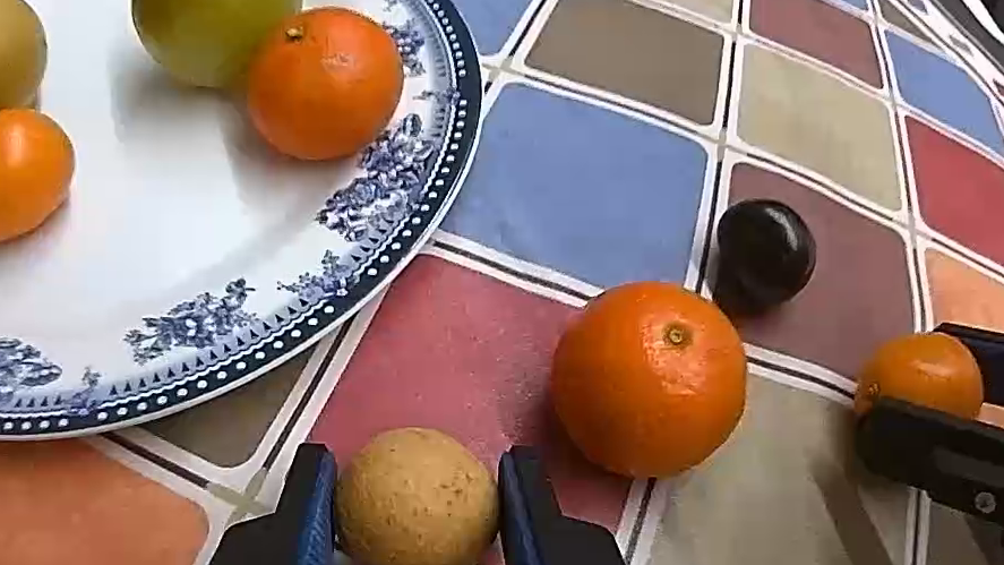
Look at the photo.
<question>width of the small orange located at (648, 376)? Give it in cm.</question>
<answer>approx. 3.8 centimeters</answer>
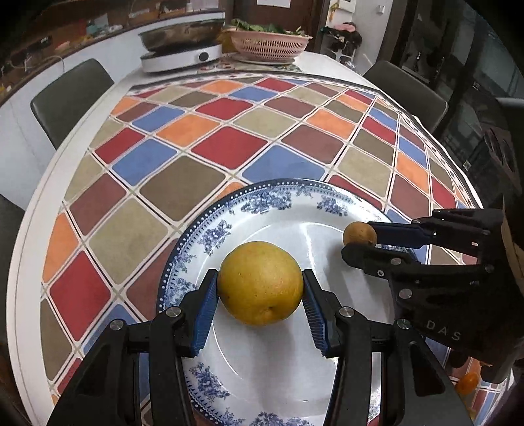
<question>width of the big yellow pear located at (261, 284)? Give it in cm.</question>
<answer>approx. 4.6 centimeters</answer>
